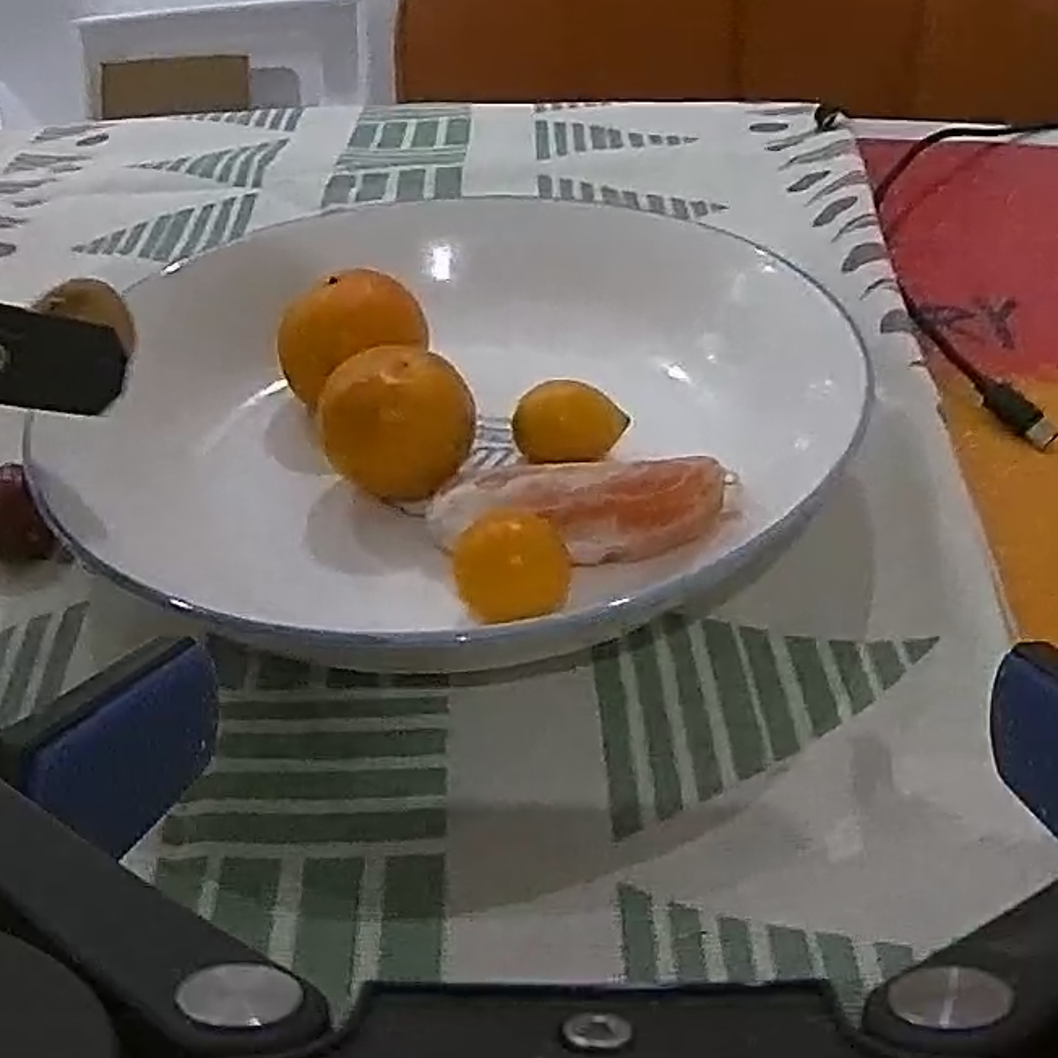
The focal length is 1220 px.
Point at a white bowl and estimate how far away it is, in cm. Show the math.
Position in the image: (206, 498)
Endpoints: (28, 464), (869, 406)
Size in the image = sqrt((869 - 28)**2 + (464 - 406)**2) = 843 px
Real size ~ 19.6 cm
Distance from the camera = focal length * real size / size in the image = 1220 * 19.6 / 843 = 28.4 cm
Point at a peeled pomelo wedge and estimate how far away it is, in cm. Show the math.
Position in the image: (612, 505)
Endpoints: (578, 463), (585, 565)
Size in the image = sqrt((585 - 578)**2 + (565 - 463)**2) = 102 px
Real size ~ 2.3 cm
Distance from the camera = focal length * real size / size in the image = 1220 * 2.3 / 102 = 27.5 cm
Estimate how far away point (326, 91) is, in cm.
179.7
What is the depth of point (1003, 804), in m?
0.210
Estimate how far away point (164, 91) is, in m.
1.771
